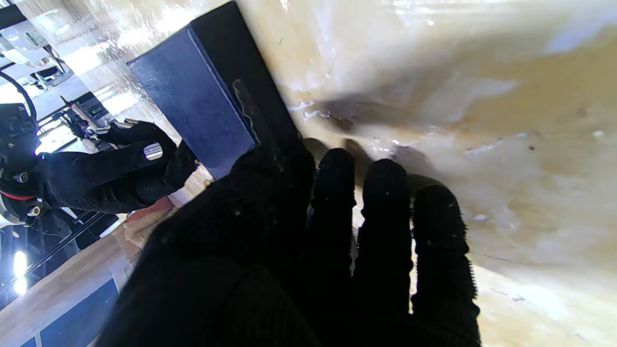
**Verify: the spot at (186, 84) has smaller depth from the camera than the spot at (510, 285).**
No

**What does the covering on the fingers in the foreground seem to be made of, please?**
Black, textured fabric or rubber

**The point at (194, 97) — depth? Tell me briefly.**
Looks like 146 mm.

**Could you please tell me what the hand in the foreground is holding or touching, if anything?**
It seems to be touching a dark blue and black rectangular object

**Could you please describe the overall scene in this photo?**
A black robotic hand with several fingers reaches over a shiny, cream and tan surface, next to a dark blue and black rectangular object. Another dark robotic arm and hand can be seen at the left. Behind it is a brightly lit indoor space with what looks like equipment.

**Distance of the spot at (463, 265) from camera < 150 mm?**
Yes

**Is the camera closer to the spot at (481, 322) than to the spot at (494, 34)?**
No

